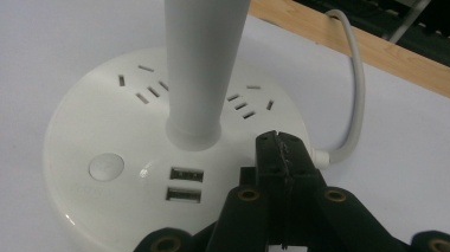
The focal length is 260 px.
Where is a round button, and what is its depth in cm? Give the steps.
Location: (107, 166)
Endpoints: (89, 167), (123, 167)
Size in pixels = 123 − 89 = 34 px
Actual size ≈ 1.2 cm
Distance from the camera = focal length × actual size / size in pixels = 260 × 1.2 / 34 = 9.2 cm
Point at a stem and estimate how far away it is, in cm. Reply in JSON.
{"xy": [201, 65], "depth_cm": 7.7}
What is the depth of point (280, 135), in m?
0.11
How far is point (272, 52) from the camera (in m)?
0.21
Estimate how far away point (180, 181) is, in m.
0.10
